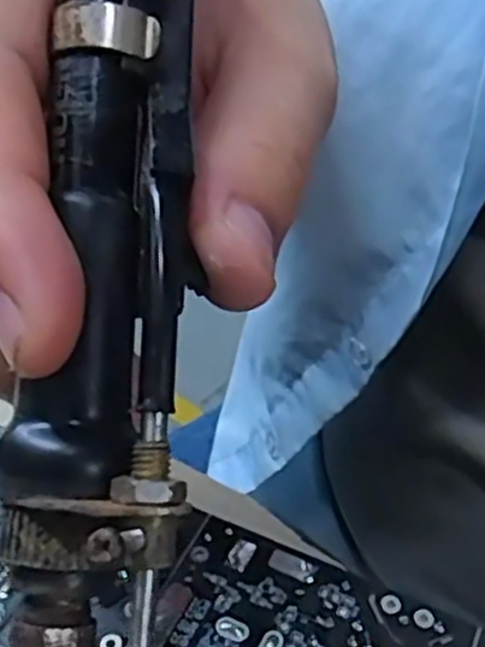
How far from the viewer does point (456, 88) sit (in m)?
0.242

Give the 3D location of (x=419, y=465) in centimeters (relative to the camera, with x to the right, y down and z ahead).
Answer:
(6.7, 5.4, 30.6)

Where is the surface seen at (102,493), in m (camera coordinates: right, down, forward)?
(-0.020, 0.025, 0.121)

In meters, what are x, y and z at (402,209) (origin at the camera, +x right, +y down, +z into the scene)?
(0.053, -0.037, 0.268)

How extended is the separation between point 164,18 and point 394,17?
0.431 feet

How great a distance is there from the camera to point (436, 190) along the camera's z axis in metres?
0.258

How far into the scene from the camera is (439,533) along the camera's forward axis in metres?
0.310

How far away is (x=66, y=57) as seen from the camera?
131 mm

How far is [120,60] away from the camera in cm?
13.0

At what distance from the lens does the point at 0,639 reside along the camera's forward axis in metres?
0.167

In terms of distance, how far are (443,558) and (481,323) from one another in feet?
0.329

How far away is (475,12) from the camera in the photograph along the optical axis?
230 mm

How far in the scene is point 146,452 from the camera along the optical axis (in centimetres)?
12.0

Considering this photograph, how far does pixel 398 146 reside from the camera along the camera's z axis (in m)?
0.260
